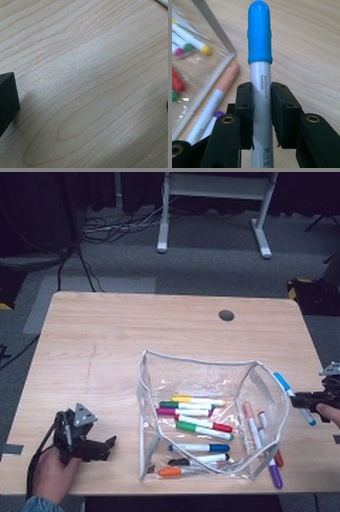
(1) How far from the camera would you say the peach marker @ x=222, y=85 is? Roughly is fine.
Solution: About 21 centimeters.
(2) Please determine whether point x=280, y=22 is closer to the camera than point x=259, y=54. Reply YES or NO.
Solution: NO.
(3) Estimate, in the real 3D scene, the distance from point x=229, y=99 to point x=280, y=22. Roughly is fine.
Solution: About 15 centimeters.
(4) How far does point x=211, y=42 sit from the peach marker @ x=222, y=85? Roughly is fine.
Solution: About 9 centimeters.
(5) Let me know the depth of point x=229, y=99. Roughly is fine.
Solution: About 21 centimeters.
